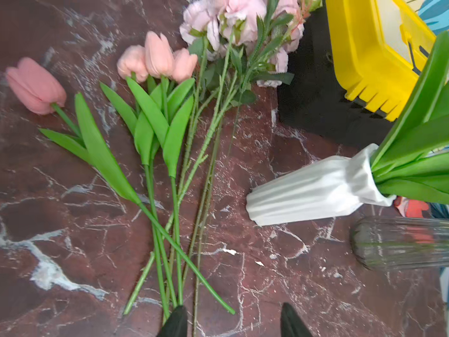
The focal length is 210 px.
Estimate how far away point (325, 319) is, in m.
0.37
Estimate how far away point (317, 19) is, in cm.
32.3
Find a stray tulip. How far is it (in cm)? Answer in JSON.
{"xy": [36, 88], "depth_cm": 20.5}
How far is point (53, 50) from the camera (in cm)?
24.6
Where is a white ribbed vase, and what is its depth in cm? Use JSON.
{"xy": [326, 189], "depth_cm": 20.8}
